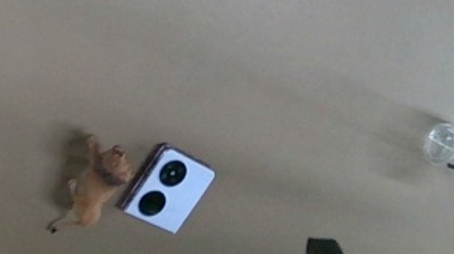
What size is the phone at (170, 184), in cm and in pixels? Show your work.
Actual span ≈ 8.8 cm
Opposite edges: (147, 222), (189, 154)
Span in pixels = √((189 - 147)² + (222 - 154)²) = 80 px
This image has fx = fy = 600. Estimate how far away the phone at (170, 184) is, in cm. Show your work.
Distance from the camera = focal length · actual span / span in pixels = 600 · 8.8 / 80 = 66.0 cm
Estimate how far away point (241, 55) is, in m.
0.638
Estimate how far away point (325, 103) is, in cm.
70.1
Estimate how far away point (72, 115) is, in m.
0.587
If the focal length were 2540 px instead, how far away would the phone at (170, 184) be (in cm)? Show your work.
Distance from the camera = focal length · actual span / span in pixels = 2540 · 8.8 / 80 = 279.4 cm
